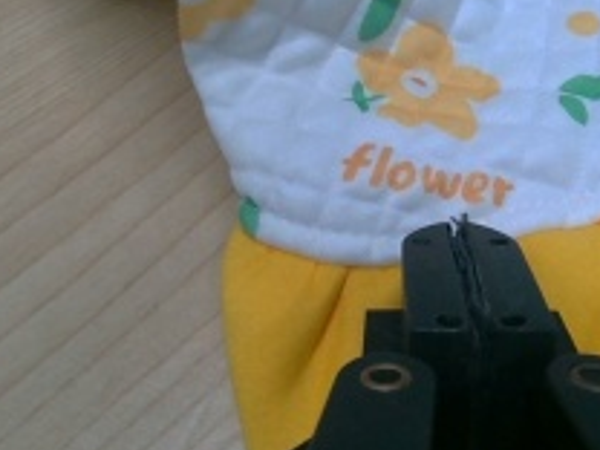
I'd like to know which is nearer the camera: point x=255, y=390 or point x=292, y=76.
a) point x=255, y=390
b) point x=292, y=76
a
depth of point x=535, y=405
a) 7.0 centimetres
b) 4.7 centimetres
a
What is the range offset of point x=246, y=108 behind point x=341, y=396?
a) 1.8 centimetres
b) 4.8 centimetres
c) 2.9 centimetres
b
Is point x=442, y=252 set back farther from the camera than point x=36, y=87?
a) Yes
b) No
b
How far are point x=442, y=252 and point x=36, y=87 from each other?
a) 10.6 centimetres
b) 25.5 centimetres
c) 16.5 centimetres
a
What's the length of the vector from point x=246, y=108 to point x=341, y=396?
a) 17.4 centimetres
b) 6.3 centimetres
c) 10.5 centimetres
b
